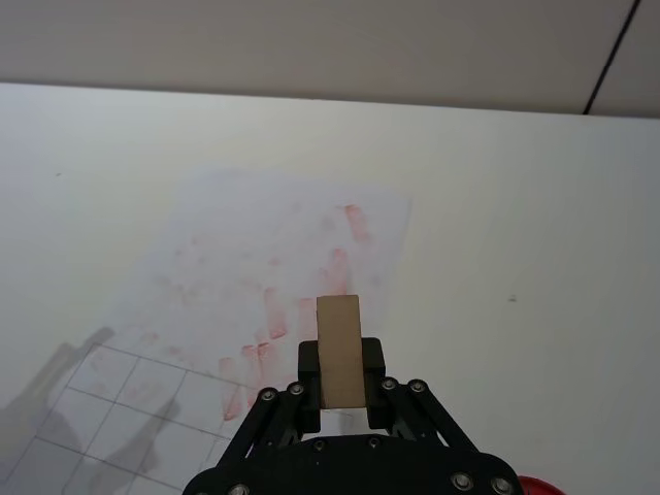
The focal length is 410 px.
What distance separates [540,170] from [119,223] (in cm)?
37.6

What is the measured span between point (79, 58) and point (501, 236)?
51.0 centimetres

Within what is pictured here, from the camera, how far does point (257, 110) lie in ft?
1.444

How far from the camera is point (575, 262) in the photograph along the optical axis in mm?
296

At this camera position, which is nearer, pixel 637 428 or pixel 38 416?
pixel 637 428

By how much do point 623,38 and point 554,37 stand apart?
2.00 inches

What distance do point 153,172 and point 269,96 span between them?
0.155 metres

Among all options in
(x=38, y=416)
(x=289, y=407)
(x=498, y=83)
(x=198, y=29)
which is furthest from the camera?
(x=198, y=29)

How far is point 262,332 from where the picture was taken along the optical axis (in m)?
0.290

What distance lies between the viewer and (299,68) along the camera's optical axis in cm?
42.2

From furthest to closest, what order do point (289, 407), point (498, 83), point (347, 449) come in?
point (498, 83), point (289, 407), point (347, 449)

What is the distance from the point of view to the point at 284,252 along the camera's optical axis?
32.9 cm

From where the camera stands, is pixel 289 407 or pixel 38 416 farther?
pixel 38 416

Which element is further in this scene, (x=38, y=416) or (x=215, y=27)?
(x=215, y=27)

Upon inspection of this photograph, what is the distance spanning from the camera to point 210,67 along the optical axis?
1.467ft

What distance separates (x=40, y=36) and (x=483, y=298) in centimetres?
55.6

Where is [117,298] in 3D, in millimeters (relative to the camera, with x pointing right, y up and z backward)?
(-168, -40, -321)

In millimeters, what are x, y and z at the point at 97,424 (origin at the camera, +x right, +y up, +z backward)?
(-151, -115, -263)

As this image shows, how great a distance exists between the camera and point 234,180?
0.382 m

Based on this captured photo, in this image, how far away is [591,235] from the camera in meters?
0.306

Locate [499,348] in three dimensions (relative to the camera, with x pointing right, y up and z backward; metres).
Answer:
(0.113, -0.066, -0.267)

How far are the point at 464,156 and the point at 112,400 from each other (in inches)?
13.36

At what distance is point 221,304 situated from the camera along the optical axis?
0.307 metres
